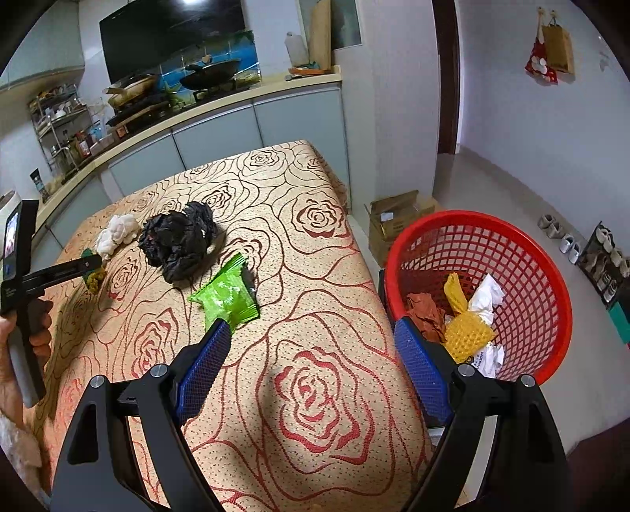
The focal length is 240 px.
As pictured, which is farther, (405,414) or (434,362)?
(405,414)

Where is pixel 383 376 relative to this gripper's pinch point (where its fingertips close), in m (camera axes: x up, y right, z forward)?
(-0.037, 0.043, 0.005)

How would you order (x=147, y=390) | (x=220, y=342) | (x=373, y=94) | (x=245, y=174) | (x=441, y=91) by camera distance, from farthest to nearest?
(x=441, y=91), (x=373, y=94), (x=245, y=174), (x=220, y=342), (x=147, y=390)

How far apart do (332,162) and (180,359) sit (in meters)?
1.155

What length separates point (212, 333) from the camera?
0.097 m

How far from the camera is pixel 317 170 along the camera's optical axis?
13.28 inches

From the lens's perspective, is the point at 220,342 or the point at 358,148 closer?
the point at 220,342

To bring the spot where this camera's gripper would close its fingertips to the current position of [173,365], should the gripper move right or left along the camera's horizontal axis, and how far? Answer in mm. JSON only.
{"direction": "left", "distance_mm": 54}

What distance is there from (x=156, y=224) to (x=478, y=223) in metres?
0.336

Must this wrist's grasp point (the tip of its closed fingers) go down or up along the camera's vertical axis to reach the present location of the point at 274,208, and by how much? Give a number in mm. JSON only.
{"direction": "up", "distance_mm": 96}

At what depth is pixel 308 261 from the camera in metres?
0.214

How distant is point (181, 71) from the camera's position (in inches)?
37.63

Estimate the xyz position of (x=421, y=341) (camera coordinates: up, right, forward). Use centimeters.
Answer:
(-3.5, 4.6, 9.1)

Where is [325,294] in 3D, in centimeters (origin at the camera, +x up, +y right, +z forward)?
(-2.8, 1.0, 18.8)

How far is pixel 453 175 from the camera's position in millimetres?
1571

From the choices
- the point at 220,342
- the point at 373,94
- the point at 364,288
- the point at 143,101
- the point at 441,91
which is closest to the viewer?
the point at 220,342

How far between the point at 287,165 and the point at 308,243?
0.201 meters

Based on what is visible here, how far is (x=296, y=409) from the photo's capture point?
0.420 ft

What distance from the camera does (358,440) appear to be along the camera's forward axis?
10.9 cm

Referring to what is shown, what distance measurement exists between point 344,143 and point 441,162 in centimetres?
119.0

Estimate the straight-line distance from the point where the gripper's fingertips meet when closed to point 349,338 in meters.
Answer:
0.042

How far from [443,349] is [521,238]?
230 millimetres

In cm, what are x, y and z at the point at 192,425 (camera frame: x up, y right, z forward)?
(-11.4, -8.2, 12.1)

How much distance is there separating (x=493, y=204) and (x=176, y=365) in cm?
178.7

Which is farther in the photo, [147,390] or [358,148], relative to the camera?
[358,148]

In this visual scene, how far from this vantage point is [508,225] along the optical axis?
0.698 feet

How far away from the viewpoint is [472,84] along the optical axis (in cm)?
131.1
